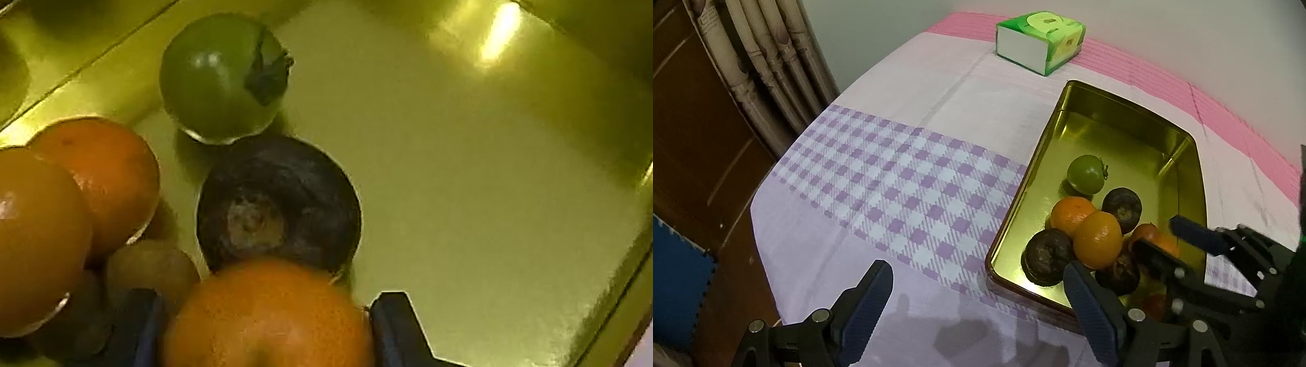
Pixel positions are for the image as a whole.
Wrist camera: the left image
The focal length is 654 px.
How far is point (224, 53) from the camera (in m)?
0.17
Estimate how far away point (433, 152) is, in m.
0.19
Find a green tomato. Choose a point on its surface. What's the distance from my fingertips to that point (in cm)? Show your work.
Where the fingertips would meet: at (266, 317), depth ≈ 12.9 cm
Green tomato: at (223, 72), depth ≈ 17.2 cm
Ahead = object depth - fingertip depth = 17.2 - 12.9 = 4.3 cm
Right of the fingertips ≈ -1.1 cm
Down from the fingertips ≈ -5.4 cm
Straight-line distance = √(ahead² + right² + down²) = √(4.3² + (-1.1)² + (-5.4)²) = 7.0 cm
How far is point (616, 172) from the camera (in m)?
0.18
